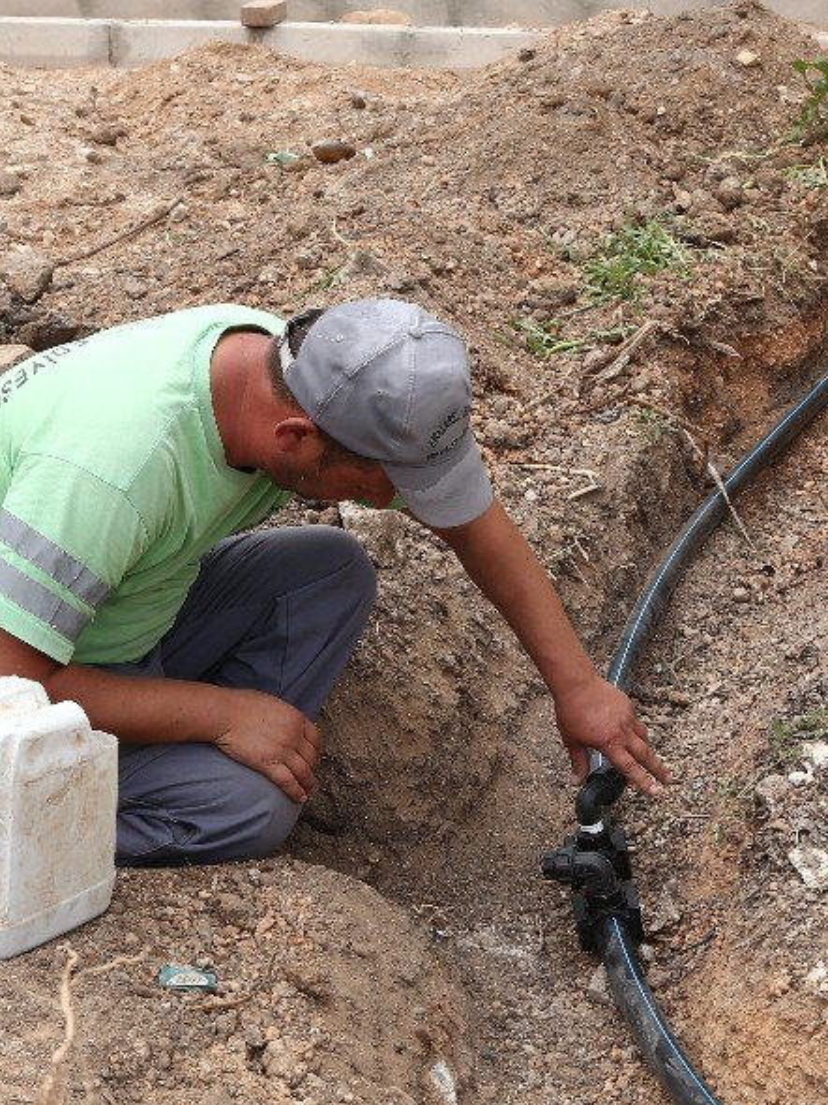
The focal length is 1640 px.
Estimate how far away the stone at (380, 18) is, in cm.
672.3
